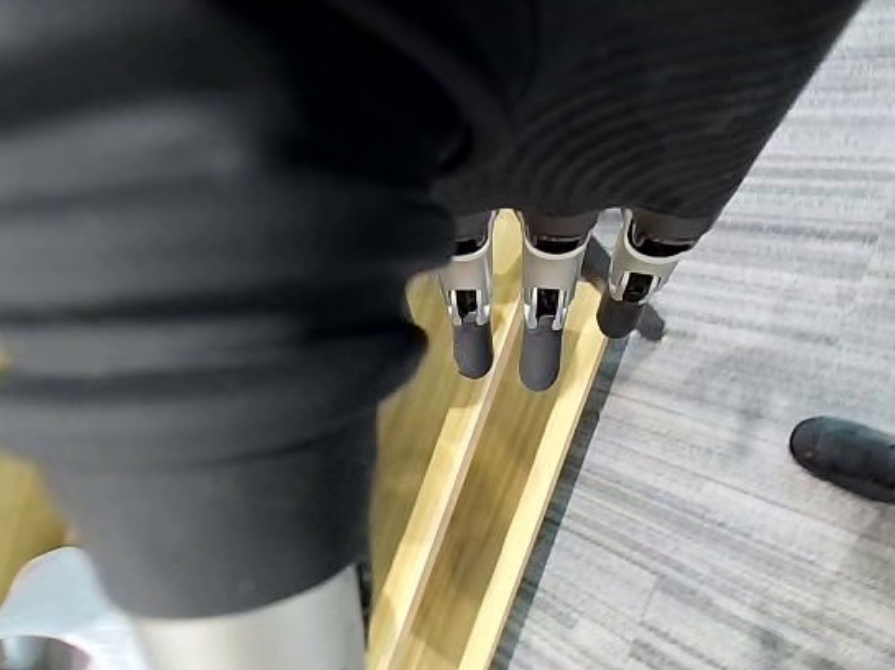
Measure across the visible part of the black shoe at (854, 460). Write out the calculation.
Real span: about 6.1 cm
Endpoints: (845, 488), (867, 428)
Apparent span = sqrt((867 - 845)^2 + (488 - 428)^2) = 64 px
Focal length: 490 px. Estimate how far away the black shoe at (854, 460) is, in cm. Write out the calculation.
Distance = focal length * real span / apparent span = 490 * 6.1 / 64 = 46.7 cm
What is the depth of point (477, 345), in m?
0.161
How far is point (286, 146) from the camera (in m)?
0.039
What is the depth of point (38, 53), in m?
0.031
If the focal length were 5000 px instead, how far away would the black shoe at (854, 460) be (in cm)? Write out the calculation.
Distance = focal length * real span / apparent span = 5000 * 6.1 / 64 = 476.6 cm
